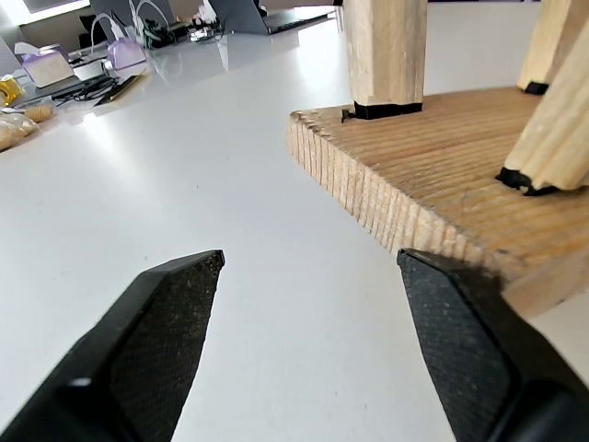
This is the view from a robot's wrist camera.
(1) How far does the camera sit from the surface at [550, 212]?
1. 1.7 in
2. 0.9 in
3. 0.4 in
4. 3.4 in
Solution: 4.
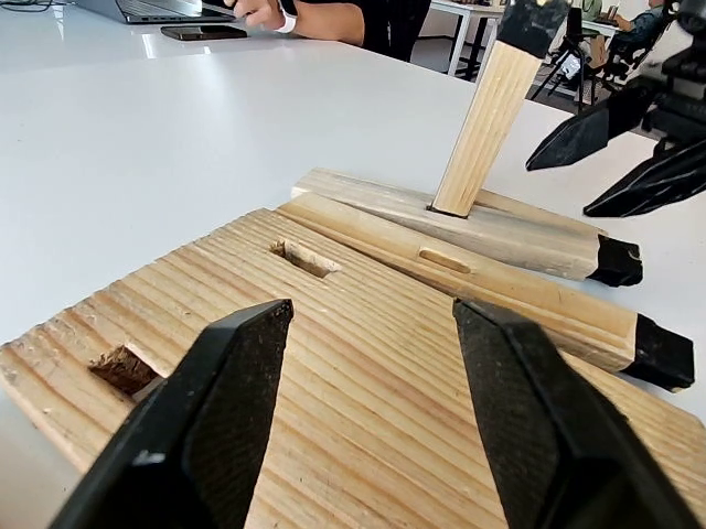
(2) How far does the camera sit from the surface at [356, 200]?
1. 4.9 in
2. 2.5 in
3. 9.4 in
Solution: 3.
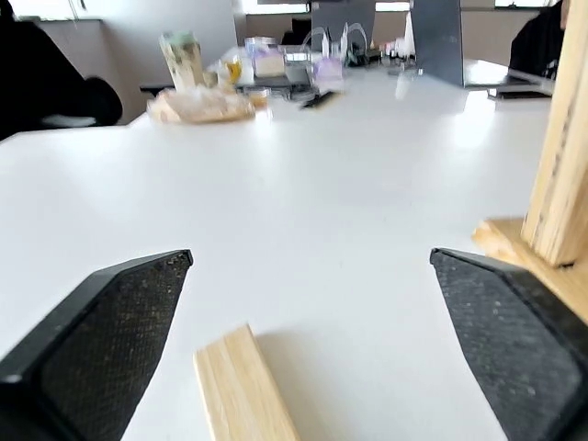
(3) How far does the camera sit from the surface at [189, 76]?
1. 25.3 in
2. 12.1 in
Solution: 1.
